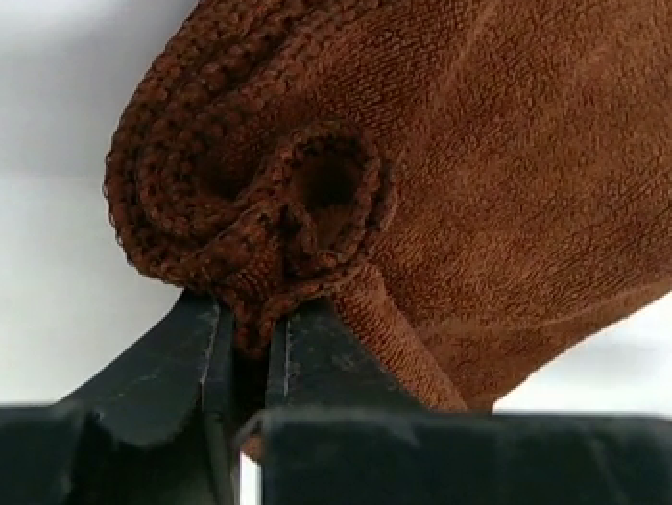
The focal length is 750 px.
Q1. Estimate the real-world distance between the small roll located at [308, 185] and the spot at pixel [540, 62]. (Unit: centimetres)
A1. About 5.7 cm

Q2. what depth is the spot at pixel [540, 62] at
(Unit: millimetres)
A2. About 151 mm

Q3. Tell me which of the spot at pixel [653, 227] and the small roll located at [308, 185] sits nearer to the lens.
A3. The small roll located at [308, 185]

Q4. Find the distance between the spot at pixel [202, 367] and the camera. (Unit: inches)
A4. About 3.5 in

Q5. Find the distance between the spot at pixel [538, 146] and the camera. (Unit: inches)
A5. About 6.5 in

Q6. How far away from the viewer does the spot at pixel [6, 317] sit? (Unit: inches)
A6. About 6.7 in

